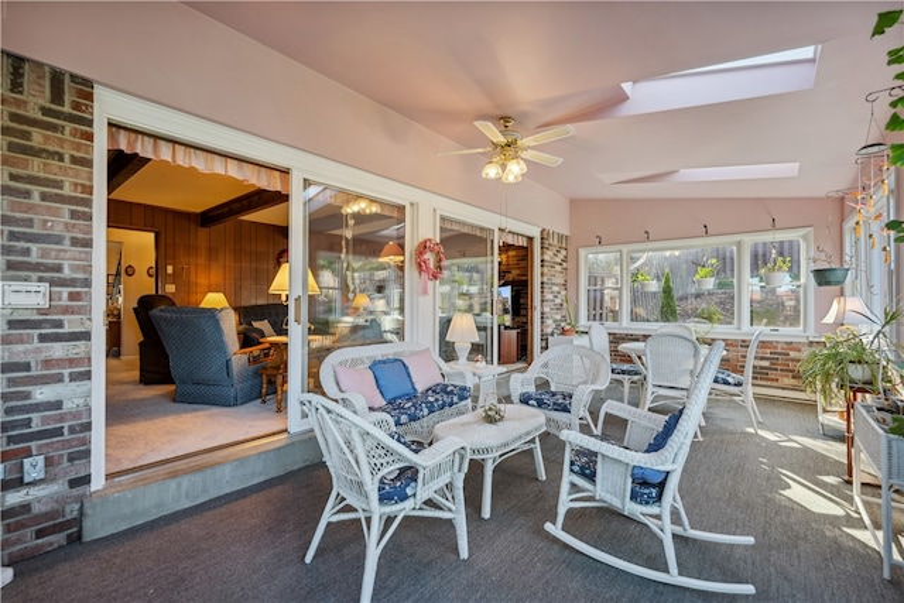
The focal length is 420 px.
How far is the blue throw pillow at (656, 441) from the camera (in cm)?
206.2
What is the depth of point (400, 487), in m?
1.927
